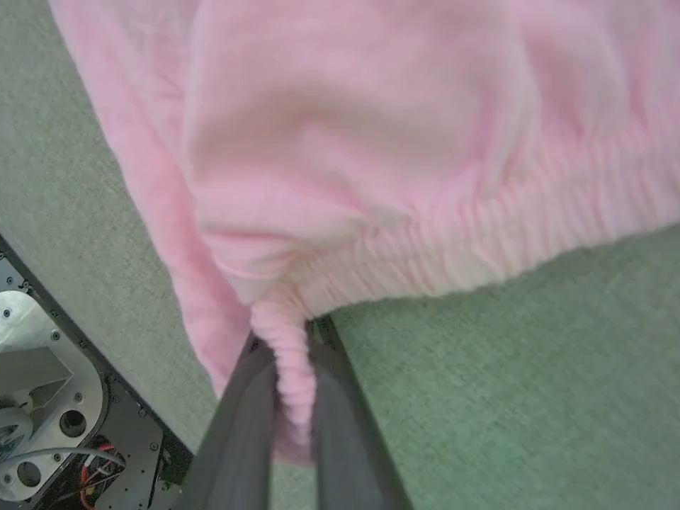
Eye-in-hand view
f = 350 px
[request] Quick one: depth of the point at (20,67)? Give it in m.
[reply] Close to 0.106 metres.
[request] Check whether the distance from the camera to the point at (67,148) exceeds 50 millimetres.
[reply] Yep.
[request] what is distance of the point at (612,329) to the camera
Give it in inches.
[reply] It's roughly 4.1 inches from the lens.
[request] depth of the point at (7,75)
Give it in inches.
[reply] 4.2 inches or so.
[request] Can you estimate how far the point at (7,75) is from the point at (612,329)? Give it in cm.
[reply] approx 21.0 centimetres
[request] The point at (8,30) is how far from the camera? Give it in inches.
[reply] Roughly 4.1 inches from the viewpoint.
